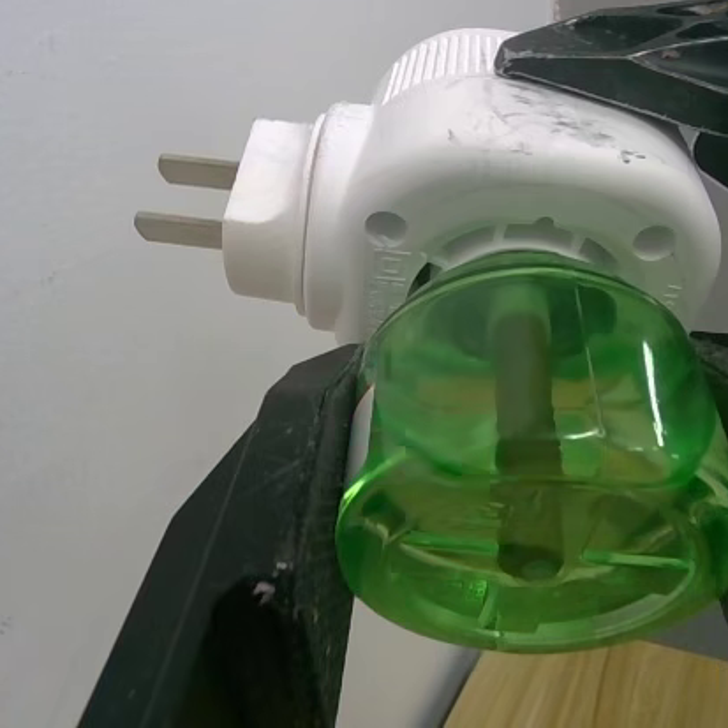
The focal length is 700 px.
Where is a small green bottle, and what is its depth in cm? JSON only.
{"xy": [545, 499], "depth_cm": 6.5}
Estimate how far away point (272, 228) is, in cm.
9.3
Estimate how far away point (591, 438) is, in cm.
6.5
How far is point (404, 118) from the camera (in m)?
0.091
